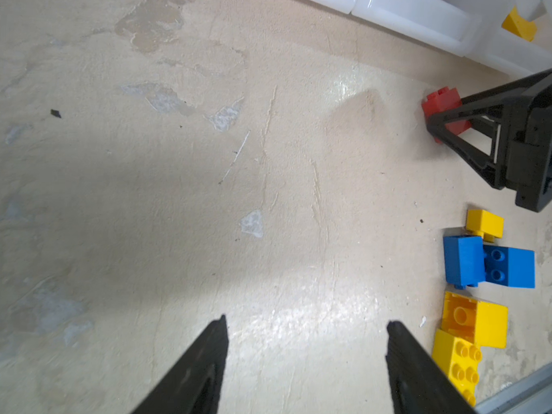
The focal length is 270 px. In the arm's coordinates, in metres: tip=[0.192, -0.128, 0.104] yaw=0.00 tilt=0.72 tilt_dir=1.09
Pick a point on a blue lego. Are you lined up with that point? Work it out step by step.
Blue lego: at (510, 264)
Spot straight below the gripper: (251, 287)
Gap right in the image ≈ 0.219 m
Gap up in the image ≈ 0.007 m
Image right, in the arm's axes = (cos(yaw), sin(yaw)) = (cos(0.00), sin(0.00)) = (1.000, 0.000)
Image up, in the arm's axes = (-sin(yaw), cos(yaw)) = (0.000, 1.000)
Move = gap right × image right + gap up × image up = 0.219 × (1.000, 0.000) + 0.007 × (0.000, 1.000) = (0.219, 0.007) m
Goal = tip + move = (0.192, -0.128) + (0.219, 0.007) = (0.411, -0.121) m
Length of the move = √(0.219² + 0.007²) = 0.219 m
Lined up (within 0.02 m)? 0.219 ≥ 0.02, so no
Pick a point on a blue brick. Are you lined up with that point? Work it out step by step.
Blue brick: at (464, 254)
Spot straight below the gripper: (251, 287)
Gap right in the image ≈ 0.184 m
Gap up in the image ≈ 0.015 m
Image right, in the arm's axes = (cos(yaw), sin(yaw)) = (cos(0.00), sin(0.00)) = (1.000, 0.000)
Image up, in the arm's axes = (-sin(yaw), cos(yaw)) = (0.000, 1.000)
Move = gap right × image right + gap up × image up = 0.184 × (1.000, 0.000) + 0.015 × (0.000, 1.000) = (0.184, 0.015) m
Goal = tip + move = (0.192, -0.128) + (0.184, 0.015) = (0.376, -0.113) m
Length of the move = √(0.184² + 0.015²) = 0.185 m
Lined up (within 0.02 m)? 0.185 ≥ 0.02, so no
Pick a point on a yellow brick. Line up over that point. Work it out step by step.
Yellow brick: at (483, 222)
Spot straight below the gripper: (251, 287)
Gap right in the image ≈ 0.212 m
Gap up in the image ≈ 0.042 m
Image right, in the arm's axes = (cos(yaw), sin(yaw)) = (cos(0.00), sin(0.00)) = (1.000, 0.000)
Image up, in the arm's axes = (-sin(yaw), cos(yaw)) = (0.000, 1.000)
Move = gap right × image right + gap up × image up = 0.212 × (1.000, 0.000) + 0.042 × (0.000, 1.000) = (0.212, 0.042) m
Goal = tip + move = (0.192, -0.128) + (0.212, 0.042) = (0.404, -0.086) m
Length of the move = √(0.212² + 0.042²) = 0.216 m
Lined up already (within 0.02 m)? 0.216 ≥ 0.02, so no
